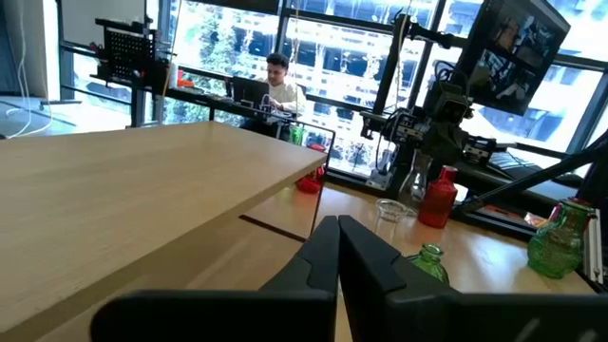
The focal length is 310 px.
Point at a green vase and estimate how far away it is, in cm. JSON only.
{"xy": [556, 243], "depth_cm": 52.3}
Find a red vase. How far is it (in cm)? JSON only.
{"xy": [440, 198], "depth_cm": 62.8}
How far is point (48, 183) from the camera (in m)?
0.186
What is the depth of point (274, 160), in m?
0.334
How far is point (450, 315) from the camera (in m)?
0.037
